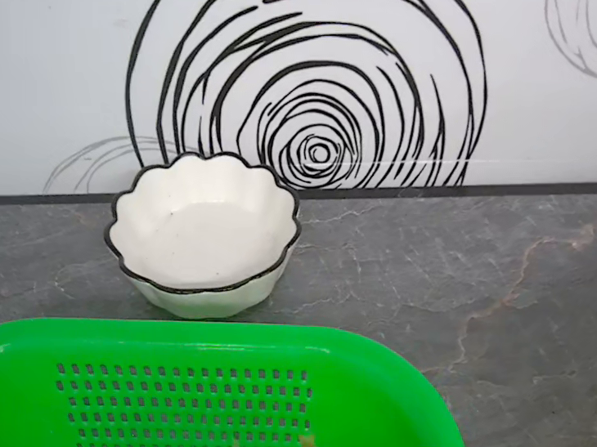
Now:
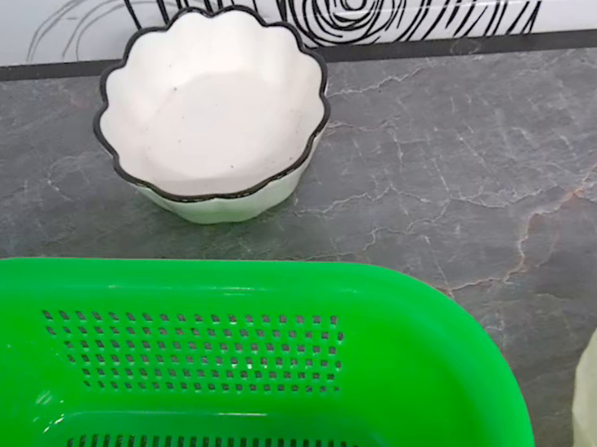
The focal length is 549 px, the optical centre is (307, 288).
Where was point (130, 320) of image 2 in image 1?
[132, 374]
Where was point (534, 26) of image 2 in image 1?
[464, 180]
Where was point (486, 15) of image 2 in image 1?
[425, 170]
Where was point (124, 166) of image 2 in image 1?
[128, 266]
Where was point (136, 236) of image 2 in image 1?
hidden
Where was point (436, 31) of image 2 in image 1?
[386, 181]
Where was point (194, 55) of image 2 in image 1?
[189, 187]
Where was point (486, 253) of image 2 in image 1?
[432, 348]
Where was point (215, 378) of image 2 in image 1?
[198, 440]
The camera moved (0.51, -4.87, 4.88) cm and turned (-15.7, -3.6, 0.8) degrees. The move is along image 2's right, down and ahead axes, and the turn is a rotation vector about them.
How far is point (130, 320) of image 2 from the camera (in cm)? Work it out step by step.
Same point in image 1: (132, 374)
Lens distortion: small
With the camera's turn undone = (132, 374) rotated by (15.7, 3.6, -0.8) degrees = (170, 224)
Disparity in y = 224 − 320 = -96 px
Pixels from centre = 224 − 288 = -64 px
Depth = (focal length × move down − pixels from centre × move ahead) ÷ disparity = (549 × (-4.87) − (-64) × 4.88) ÷ (-96) = (-2673.63 − (-312.32)) ÷ (-96) = -2361.31 ÷ (-96) = 24.6 cm
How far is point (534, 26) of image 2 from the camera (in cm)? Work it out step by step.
Same point in image 1: (464, 180)
Lens distortion: small, but non-square pixels can throw off triangulation
Depth by eye ≈ 43.5 cm
